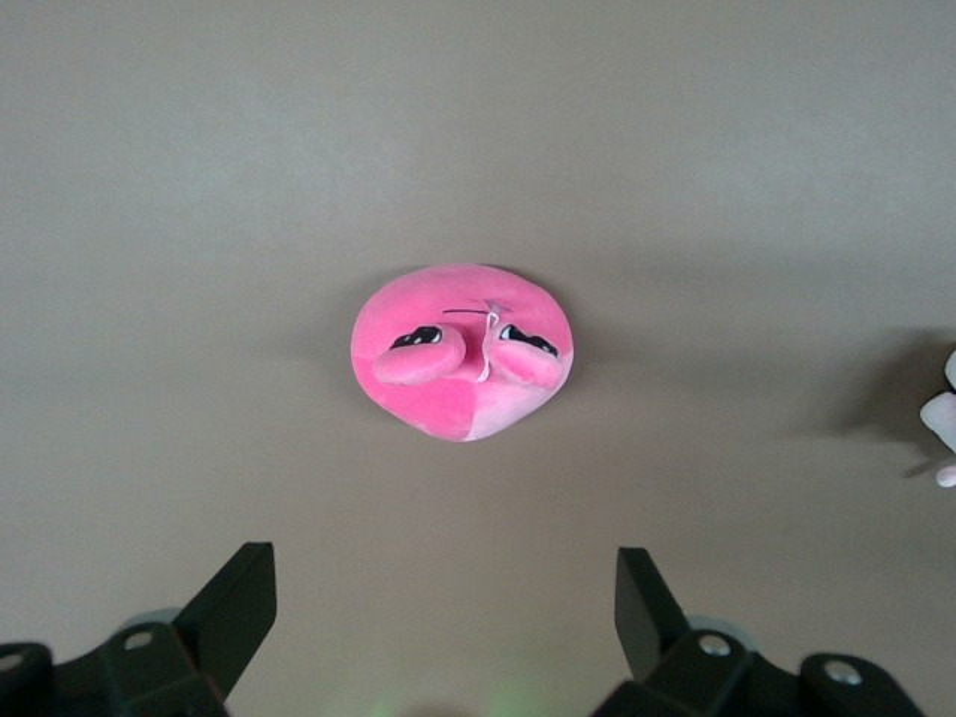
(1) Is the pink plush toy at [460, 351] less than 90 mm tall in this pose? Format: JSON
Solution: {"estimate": false}
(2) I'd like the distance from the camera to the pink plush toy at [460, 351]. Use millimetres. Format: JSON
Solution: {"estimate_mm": 399}
